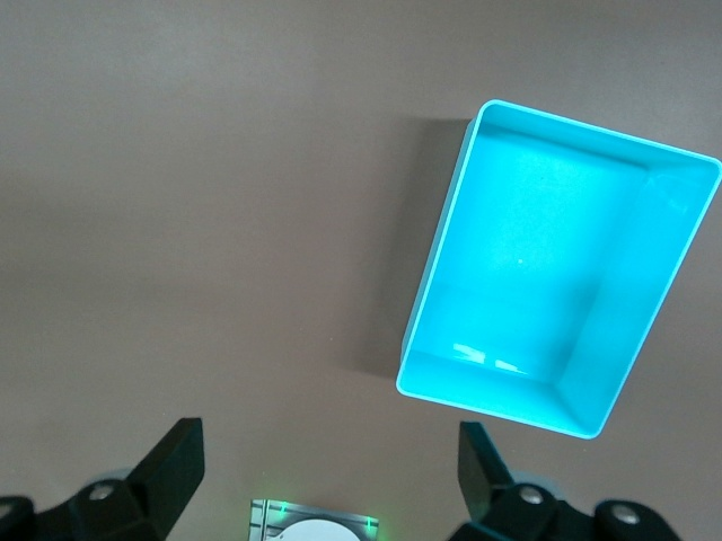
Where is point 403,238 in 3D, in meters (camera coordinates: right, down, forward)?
(0.049, -0.042, 0.539)

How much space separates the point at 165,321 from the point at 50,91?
0.307 metres

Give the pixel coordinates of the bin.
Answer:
(434, 272)

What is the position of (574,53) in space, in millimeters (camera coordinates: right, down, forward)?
(231, -240, 474)

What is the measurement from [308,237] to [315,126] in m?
0.132

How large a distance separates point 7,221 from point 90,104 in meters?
0.195

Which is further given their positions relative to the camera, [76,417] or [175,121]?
[76,417]

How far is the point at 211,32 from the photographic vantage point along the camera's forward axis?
19.07 inches

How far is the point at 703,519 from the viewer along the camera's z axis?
2.070 ft

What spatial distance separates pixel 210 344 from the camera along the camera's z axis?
0.591 metres

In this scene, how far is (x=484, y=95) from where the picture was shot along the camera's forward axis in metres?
0.490

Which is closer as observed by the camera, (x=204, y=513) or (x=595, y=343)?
(x=595, y=343)

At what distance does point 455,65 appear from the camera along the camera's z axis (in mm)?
483

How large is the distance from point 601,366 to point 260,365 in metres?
0.425

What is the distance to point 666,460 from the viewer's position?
60.8cm

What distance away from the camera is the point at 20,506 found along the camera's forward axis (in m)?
0.102

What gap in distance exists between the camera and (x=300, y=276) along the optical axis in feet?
1.833

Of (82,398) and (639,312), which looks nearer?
(639,312)
